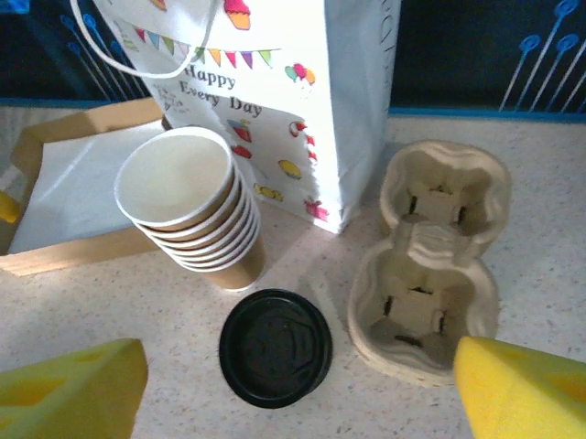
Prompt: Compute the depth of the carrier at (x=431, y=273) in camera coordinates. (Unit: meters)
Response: 0.299

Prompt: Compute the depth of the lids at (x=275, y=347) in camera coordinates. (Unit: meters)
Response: 0.300

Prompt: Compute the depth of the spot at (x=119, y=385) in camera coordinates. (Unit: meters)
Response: 0.081

